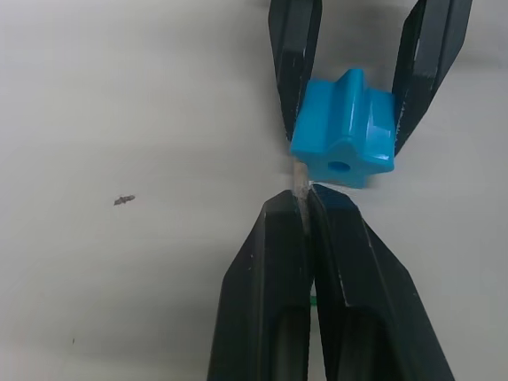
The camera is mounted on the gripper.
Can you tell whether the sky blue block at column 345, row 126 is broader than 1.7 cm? Yes.
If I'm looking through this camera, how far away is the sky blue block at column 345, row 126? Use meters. 0.106 m.
